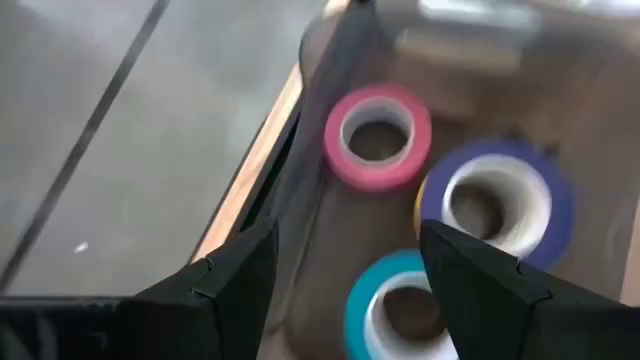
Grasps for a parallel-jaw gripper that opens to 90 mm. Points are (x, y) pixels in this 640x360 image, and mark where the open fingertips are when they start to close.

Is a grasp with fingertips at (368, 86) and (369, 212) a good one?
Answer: Yes

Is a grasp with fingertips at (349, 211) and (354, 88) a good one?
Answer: Yes

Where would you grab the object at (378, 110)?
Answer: [[321, 162], [438, 125]]

